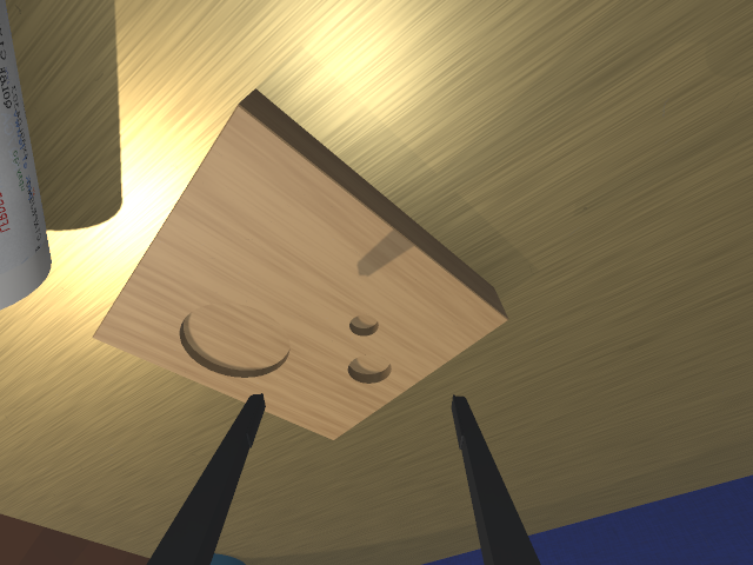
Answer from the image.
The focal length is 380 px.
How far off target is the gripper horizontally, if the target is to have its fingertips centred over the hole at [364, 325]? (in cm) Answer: 1.1
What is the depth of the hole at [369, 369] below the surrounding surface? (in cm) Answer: 0.6
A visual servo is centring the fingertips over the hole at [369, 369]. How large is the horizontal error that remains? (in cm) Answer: 4.2
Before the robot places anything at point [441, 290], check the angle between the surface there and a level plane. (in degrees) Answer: 0
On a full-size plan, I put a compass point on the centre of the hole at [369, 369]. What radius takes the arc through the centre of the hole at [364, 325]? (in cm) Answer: 3.1
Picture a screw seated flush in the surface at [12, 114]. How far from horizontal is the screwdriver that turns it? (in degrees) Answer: 10
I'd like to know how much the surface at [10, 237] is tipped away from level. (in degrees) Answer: 78
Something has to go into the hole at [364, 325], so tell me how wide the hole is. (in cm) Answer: 1.4
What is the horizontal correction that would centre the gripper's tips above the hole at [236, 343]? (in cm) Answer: 6.2
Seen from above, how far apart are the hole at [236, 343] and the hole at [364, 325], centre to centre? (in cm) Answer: 6.1
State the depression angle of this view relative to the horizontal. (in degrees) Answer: 53
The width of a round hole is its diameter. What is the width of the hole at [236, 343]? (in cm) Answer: 5.0
